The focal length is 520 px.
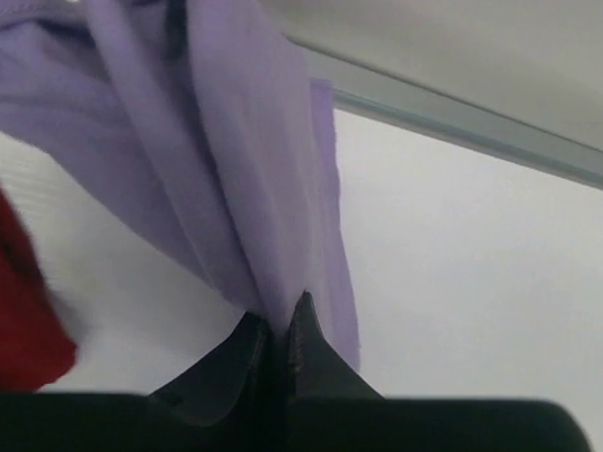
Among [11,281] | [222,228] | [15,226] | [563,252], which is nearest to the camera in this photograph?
[222,228]

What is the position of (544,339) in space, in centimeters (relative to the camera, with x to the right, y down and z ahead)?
(20.0, 9.4, 41.7)

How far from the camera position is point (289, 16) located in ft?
1.09

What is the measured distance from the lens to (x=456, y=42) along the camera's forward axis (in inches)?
13.94

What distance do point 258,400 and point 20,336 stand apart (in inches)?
8.08

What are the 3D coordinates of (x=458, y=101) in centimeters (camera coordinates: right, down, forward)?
(12.1, -9.6, 40.0)

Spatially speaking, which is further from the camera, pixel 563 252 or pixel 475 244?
pixel 563 252

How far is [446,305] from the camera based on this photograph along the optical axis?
0.38 metres

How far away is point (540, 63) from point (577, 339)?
0.764ft

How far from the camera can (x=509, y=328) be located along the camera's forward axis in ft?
1.32

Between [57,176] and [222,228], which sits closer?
[222,228]

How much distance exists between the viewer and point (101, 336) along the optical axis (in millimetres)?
282

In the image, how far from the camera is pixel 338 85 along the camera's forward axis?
35.7 centimetres

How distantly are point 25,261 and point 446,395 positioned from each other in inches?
11.53

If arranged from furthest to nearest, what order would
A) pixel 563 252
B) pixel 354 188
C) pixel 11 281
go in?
pixel 563 252 → pixel 354 188 → pixel 11 281

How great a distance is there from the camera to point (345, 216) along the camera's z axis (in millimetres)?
347

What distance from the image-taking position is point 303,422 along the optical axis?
33mm

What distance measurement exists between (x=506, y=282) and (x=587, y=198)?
11.9 cm

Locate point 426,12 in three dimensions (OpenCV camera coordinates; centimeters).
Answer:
(8.0, -13.6, 33.0)

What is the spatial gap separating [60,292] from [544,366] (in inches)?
14.46

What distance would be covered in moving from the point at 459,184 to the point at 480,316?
0.10m

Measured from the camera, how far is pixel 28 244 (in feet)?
0.88

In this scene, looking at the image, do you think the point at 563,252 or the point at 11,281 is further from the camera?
the point at 563,252
